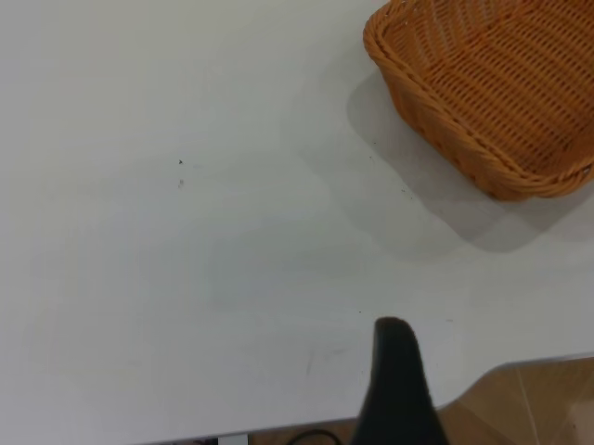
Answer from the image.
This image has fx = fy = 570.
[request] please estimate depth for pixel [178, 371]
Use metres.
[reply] 0.421 m
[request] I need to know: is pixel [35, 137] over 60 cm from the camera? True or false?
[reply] false
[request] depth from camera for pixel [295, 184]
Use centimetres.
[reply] 48.1 cm
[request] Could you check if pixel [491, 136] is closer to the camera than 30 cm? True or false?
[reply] false
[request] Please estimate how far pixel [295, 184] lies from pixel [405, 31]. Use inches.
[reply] 6.0 in
